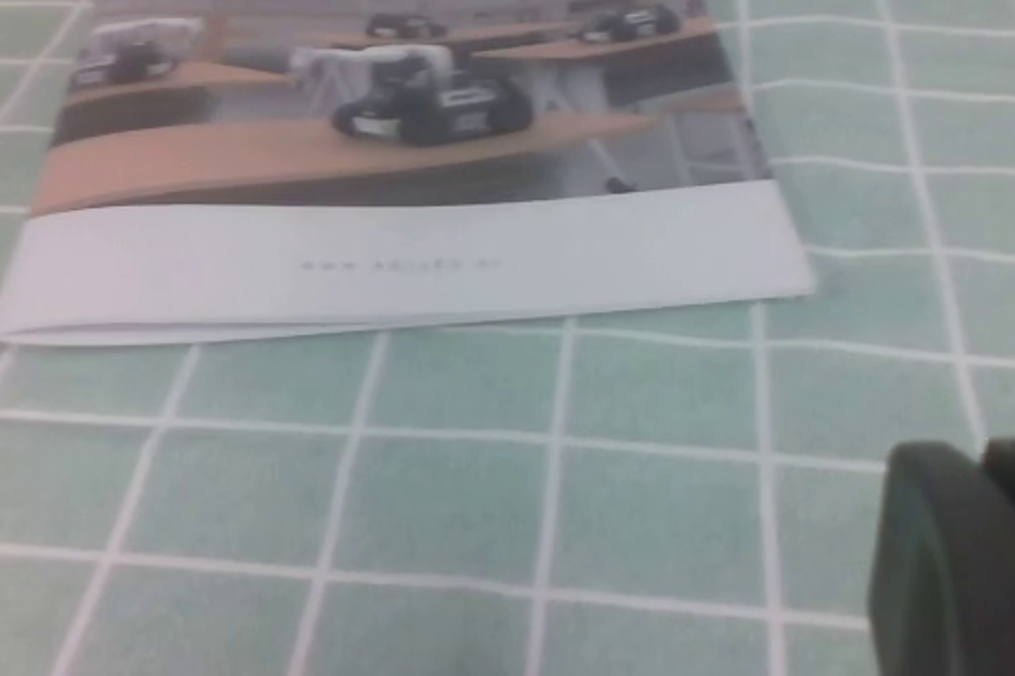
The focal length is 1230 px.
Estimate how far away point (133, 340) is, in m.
0.320
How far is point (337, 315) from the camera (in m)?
0.322
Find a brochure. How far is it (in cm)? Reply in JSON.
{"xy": [382, 94], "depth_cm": 39.5}
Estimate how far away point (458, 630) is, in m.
0.254
